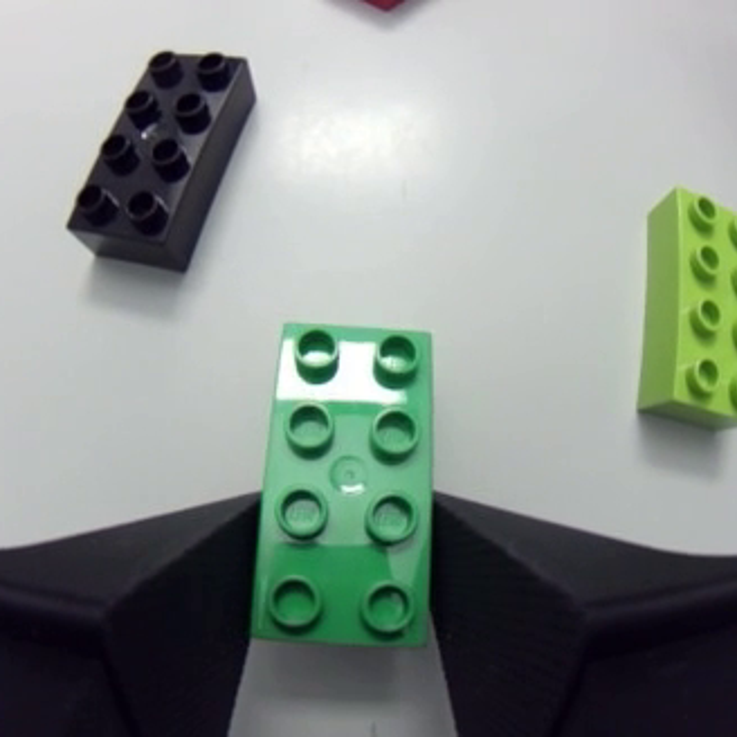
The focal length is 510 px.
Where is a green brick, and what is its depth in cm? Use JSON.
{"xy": [342, 562], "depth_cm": 8.5}
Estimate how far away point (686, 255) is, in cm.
11.1
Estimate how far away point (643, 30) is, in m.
0.15
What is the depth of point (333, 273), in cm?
13.2
